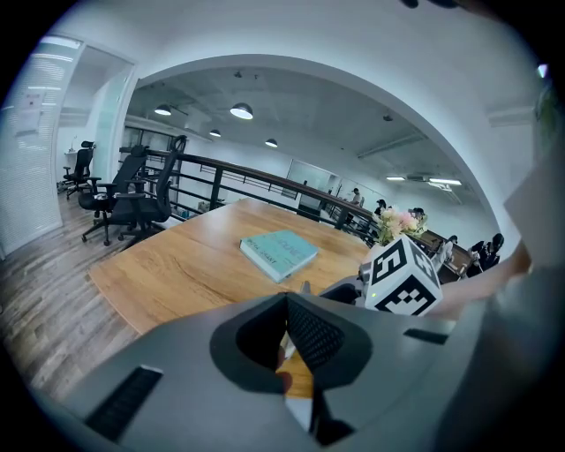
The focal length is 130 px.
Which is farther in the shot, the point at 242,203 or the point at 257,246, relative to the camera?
the point at 242,203

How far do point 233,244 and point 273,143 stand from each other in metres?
5.111

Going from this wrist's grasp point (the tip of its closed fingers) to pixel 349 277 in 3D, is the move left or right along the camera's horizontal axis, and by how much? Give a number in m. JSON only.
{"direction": "right", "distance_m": 0.117}

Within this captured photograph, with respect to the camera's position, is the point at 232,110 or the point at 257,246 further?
the point at 232,110

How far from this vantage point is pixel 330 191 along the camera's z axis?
5.586 meters

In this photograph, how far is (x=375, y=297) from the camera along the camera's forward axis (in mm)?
110

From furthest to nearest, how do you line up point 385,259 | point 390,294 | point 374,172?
point 374,172, point 385,259, point 390,294

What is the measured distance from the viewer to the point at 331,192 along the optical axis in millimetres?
5599

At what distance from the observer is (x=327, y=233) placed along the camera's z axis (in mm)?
839

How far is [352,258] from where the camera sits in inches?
23.66

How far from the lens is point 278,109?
345.3 centimetres

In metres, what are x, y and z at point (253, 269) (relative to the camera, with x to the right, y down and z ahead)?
(-0.075, 0.113, 0.337)

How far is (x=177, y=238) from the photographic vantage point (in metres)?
0.328

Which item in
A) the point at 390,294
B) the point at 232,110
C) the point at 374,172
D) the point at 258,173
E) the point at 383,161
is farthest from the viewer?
the point at 374,172

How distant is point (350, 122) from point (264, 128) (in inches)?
128.64

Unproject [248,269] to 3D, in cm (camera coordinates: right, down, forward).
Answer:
(-8.8, 11.1, 32.8)

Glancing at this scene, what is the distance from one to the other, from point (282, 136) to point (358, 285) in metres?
5.851

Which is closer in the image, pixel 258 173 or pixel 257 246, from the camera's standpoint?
pixel 257 246

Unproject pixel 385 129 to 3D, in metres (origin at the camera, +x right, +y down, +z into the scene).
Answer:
(2.768, -2.635, 2.584)

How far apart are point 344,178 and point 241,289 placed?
6028mm

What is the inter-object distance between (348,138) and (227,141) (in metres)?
4.844

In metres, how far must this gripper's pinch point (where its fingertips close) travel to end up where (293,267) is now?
0.247

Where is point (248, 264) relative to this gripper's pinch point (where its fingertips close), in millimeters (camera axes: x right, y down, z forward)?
(-100, 49, 238)

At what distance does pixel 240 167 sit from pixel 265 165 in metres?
4.633

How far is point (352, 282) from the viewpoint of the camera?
0.209 meters

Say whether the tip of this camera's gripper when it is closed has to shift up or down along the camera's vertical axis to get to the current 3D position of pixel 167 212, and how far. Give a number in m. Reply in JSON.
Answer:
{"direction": "up", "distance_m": 0.190}

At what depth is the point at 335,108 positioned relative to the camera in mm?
2664
